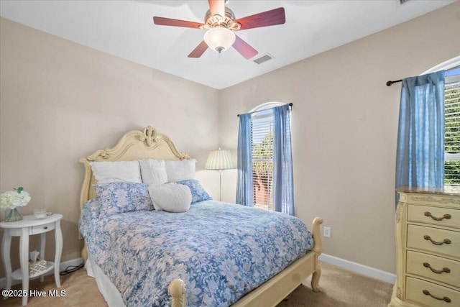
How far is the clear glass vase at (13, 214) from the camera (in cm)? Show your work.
Edges: (5, 216), (22, 216)
Physical span ≈ 15.6 cm
Span in the image = 22 - 5 = 17 px
Focal length ≈ 210 px
Depth = focal length * physical span / span in the image = 210 * 15.6 / 17 = 192.7 cm
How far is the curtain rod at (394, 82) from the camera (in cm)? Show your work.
Edges: (385, 84), (402, 79)
Physical span ≈ 17.9 cm
Span in the image = sqrt((402 - 385)^2 + (84 - 79)^2) = 18 px
Depth = focal length * physical span / span in the image = 210 * 17.9 / 18 = 208.8 cm
